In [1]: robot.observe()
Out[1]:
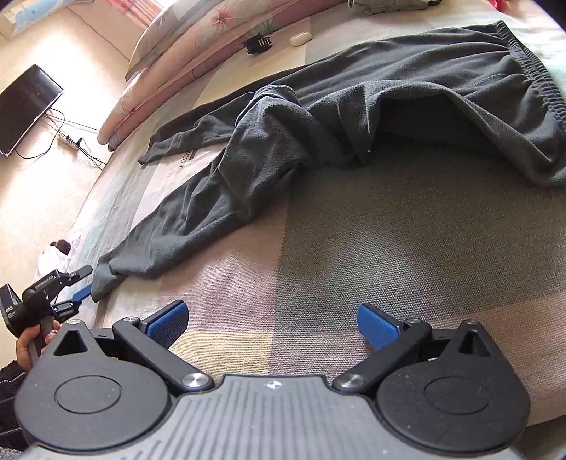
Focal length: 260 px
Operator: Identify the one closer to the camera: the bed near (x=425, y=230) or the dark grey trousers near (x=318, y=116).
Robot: the bed
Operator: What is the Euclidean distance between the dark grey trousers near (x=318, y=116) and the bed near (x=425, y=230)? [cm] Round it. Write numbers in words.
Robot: thirteen centimetres
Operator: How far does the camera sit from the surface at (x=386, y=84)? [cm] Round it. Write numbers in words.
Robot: fourteen centimetres
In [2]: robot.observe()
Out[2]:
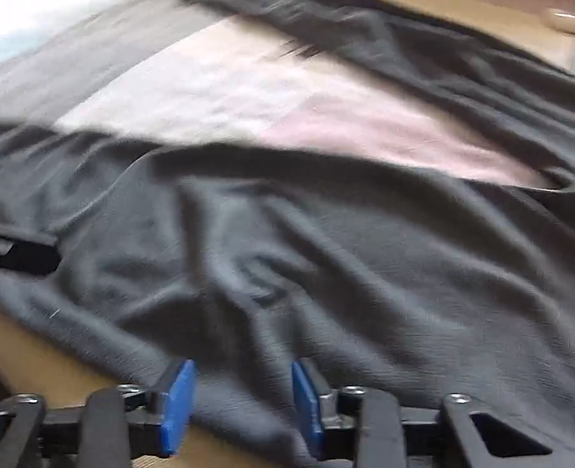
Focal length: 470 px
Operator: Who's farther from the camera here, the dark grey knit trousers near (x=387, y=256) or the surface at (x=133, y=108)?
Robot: the surface at (x=133, y=108)
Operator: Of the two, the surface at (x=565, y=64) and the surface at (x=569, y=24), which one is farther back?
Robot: the surface at (x=569, y=24)
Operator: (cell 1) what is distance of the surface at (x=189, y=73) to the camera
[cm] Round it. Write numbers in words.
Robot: eighty-two centimetres
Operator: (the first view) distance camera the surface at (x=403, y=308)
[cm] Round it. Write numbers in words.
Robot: fourteen centimetres
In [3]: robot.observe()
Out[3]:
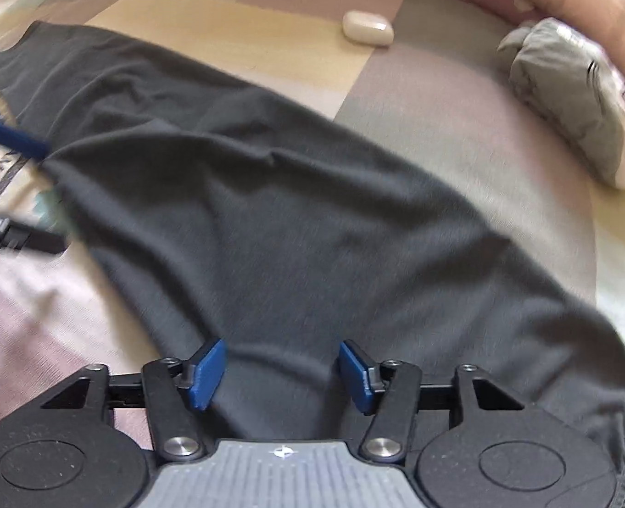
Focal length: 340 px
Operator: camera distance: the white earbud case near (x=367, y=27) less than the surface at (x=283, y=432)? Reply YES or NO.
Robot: NO
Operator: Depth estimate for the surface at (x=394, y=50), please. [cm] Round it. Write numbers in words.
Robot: twenty-eight centimetres
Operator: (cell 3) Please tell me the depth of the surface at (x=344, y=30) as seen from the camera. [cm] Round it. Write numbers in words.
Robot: twenty-eight centimetres
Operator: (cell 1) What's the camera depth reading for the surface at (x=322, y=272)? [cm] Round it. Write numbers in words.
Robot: nineteen centimetres
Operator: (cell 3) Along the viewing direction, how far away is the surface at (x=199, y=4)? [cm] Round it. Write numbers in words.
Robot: thirty centimetres
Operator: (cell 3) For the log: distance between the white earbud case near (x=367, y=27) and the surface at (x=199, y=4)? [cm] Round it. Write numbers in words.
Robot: nineteen centimetres
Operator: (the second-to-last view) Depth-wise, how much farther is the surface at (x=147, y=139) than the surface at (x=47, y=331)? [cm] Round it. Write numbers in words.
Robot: ten centimetres
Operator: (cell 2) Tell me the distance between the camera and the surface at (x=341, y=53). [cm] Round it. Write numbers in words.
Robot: thirty-nine centimetres
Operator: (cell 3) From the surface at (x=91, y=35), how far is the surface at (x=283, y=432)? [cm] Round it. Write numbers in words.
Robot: forty centimetres
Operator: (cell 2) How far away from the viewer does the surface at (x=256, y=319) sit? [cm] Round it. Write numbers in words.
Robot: nineteen centimetres
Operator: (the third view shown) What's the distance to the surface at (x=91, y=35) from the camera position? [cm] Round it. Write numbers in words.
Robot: twenty-five centimetres
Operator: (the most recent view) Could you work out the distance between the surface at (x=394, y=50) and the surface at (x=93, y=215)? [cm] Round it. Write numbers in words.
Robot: twenty-nine centimetres
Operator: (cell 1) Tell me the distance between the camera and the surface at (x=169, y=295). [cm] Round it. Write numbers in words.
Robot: twenty-eight centimetres
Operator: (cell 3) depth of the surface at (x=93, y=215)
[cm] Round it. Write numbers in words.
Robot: seventeen centimetres
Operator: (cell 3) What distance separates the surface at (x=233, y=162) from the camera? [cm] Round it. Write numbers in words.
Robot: nineteen centimetres
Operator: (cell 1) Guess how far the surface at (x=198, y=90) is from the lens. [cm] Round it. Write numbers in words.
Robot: seventy centimetres
